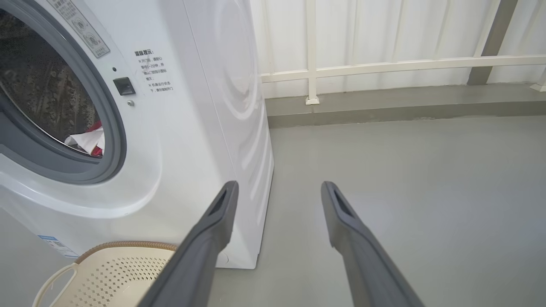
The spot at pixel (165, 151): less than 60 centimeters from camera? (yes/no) yes
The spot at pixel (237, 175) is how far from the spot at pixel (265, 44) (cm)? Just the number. 93.7
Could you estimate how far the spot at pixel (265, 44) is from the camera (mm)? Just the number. 1069
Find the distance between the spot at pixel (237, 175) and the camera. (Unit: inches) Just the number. 15.8
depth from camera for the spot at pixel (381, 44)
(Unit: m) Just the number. 1.024
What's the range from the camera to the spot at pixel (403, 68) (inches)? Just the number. 40.4
